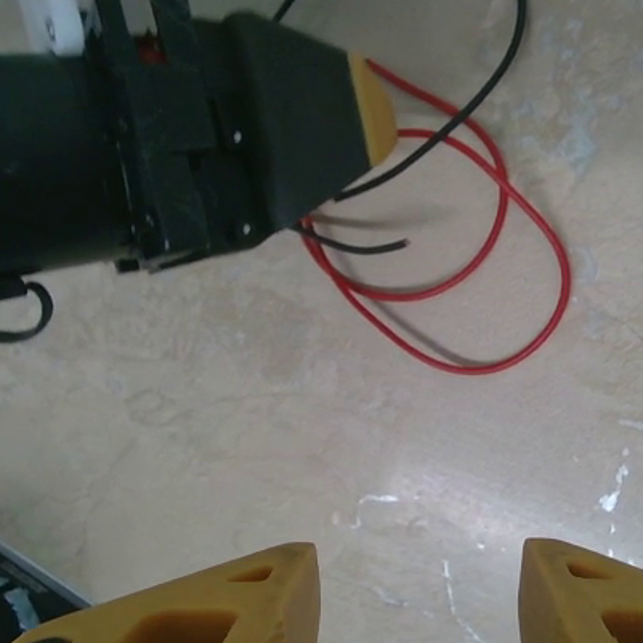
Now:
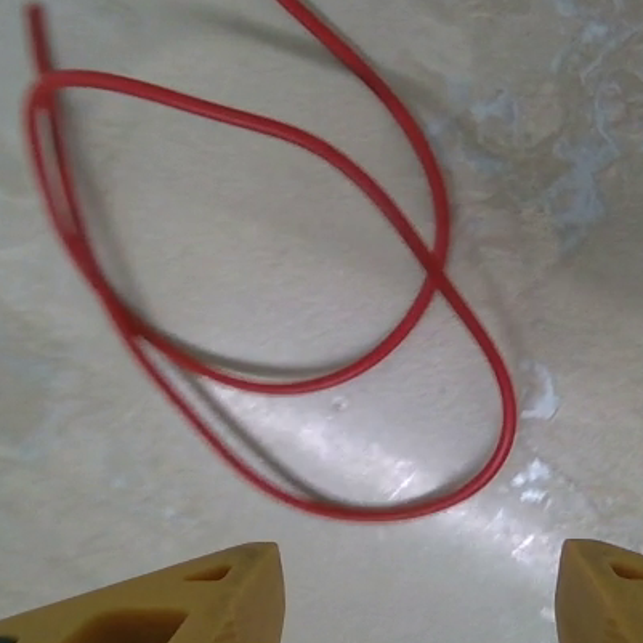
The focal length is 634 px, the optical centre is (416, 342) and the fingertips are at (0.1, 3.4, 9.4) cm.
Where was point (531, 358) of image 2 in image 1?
[573, 244]
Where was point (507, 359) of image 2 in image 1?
[562, 244]
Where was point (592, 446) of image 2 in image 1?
[624, 291]
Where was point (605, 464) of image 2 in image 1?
[635, 301]
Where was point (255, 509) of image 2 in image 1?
[426, 387]
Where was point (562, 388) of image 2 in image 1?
[596, 258]
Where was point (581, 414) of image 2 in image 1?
[612, 271]
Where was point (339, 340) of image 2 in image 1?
[458, 255]
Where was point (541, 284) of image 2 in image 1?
[569, 198]
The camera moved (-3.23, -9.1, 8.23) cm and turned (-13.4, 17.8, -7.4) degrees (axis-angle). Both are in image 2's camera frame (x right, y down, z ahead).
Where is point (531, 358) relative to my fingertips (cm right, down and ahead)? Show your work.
In image 1: (573, 244)
Lens distortion: small
Without the rotation = (573, 244) rotated by (13.4, -17.8, 7.4) degrees = (397, 98)
Shift in y = 98 - 358 = -260 px
Pixels from centre = 98 - 342 = -244 px
Depth = (focal length * move down - pixels from centre * move ahead) / shift = (634 * (-9.1) - (-244) * 8.23) / (-260) = (-5769.4 - (-2008.12)) / (-260) = -3761.28 / (-260) = 14.5 cm
Right of the camera = (x - centre x) * depth / focal length = (531 - 416) * 14.5 / 634 = 2.6 cm
Down from the camera = (y - centre y) * depth / focal length = (358 - 342) * 14.5 / 634 = 0.4 cm
From the fingertips = (right, down, depth) - fingertips = (2.6, 0.4, 14.5) - (0.1, 3.4, 9.4) = (2.5, -3.0, 5.1) cm
Is that point where the fingertips would close? no
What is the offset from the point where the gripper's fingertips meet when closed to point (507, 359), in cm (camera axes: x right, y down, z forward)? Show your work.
In image 1: (562, 244)
Lens distortion: small
Without the rotation = (562, 244) rotated by (13.4, -17.8, 7.4) degrees = (387, 96)
Shift in y = 96 - 359 = -263 px
Pixels from centre = 96 - 342 = -246 px
Depth = (focal length * move down - pixels from centre * move ahead) / shift = (634 * (-9.1) - (-246) * 8.23) / (-263) = (-5769.4 - (-2024.58)) / (-263) = -3744.82 / (-263) = 14.2 cm
Right of the camera = (x - centre x) * depth / focal length = (507 - 416) * 14.2 / 634 = 2.0 cm
Down from the camera = (y - centre y) * depth / focal length = (359 - 342) * 14.2 / 634 = 0.4 cm
From the fingertips = (right, down, depth) - fingertips = (2.0, 0.4, 14.2) - (0.1, 3.4, 9.4) = (1.9, -3.0, 4.8) cm
Is that point where the fingertips would close? no
